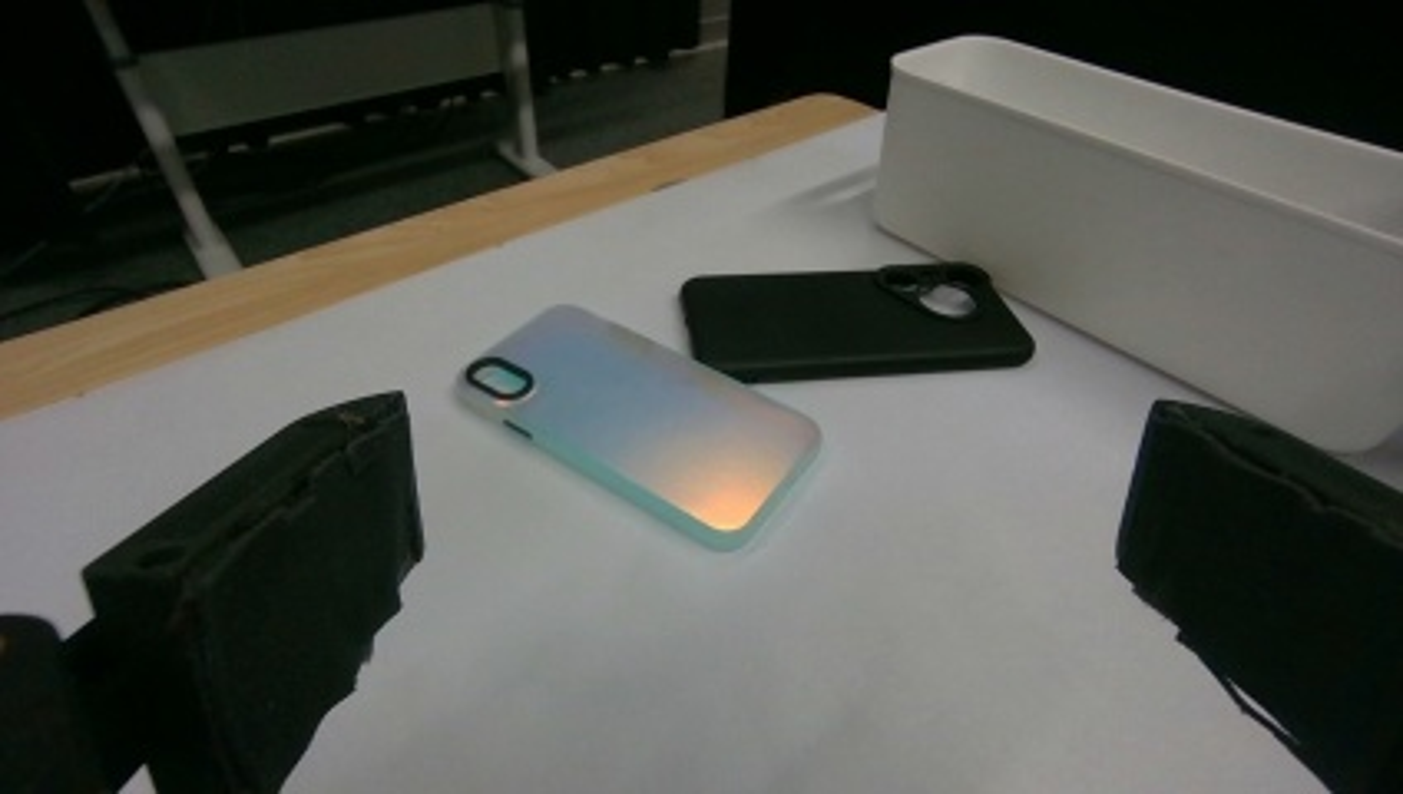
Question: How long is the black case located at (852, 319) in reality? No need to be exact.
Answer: ~6 inches

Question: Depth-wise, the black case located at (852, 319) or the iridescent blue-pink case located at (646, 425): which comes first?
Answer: the iridescent blue-pink case

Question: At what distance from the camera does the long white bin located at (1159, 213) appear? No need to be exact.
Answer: ~12 inches

